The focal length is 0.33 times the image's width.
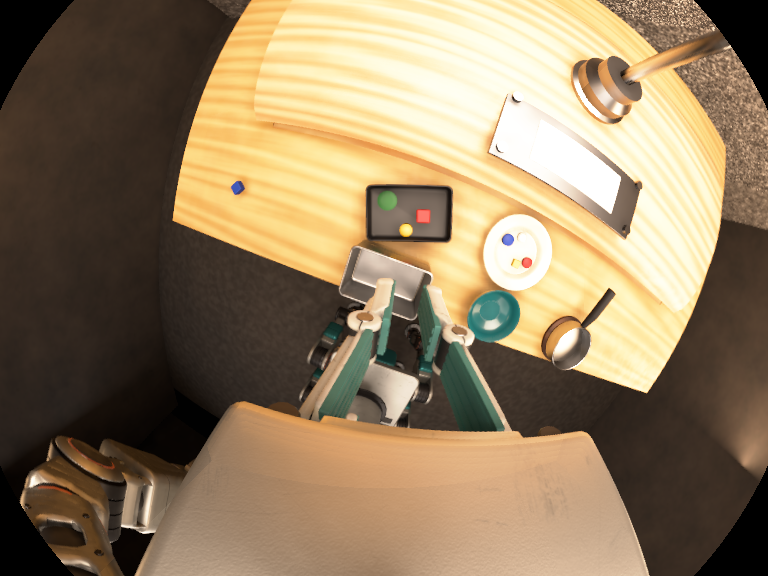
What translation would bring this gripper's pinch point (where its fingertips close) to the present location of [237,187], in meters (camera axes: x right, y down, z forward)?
(-0.327, -0.227, 0.281)

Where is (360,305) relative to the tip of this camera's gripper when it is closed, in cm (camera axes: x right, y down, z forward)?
(-13.7, 7.7, 113.8)

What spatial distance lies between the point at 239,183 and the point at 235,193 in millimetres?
23

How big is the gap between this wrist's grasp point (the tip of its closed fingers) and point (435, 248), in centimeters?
32.1

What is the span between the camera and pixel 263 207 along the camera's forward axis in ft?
1.570

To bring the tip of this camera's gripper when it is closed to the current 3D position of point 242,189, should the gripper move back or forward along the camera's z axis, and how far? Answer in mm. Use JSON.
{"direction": "forward", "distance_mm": 289}

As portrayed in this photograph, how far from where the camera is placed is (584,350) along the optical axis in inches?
17.92

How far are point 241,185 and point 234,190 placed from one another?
0.019 metres

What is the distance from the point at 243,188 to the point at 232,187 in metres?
0.026

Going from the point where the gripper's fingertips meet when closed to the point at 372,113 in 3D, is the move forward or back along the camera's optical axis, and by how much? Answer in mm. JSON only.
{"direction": "forward", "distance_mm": 148}

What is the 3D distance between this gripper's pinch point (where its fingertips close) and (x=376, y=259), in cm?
32.2

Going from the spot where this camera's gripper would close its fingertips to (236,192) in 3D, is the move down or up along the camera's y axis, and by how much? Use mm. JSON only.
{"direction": "up", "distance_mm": 217}

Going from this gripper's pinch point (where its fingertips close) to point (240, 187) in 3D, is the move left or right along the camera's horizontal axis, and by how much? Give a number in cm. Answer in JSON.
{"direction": "left", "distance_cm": 32.0}

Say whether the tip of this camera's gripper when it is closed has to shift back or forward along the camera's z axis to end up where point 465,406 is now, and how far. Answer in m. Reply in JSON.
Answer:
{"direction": "back", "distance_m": 0.077}

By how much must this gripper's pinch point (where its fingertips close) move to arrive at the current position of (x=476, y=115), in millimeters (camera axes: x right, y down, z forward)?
(117, -260, 119)

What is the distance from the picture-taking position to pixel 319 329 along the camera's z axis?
1408 mm

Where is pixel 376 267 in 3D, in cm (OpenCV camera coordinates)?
(-1.4, -3.9, 48.9)

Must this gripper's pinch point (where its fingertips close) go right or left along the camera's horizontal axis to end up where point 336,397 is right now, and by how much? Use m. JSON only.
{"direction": "left", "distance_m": 0.031}

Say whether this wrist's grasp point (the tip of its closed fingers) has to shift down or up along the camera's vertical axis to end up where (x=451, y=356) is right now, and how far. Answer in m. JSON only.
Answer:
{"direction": "down", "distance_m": 0.019}

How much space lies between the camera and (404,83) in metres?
0.284
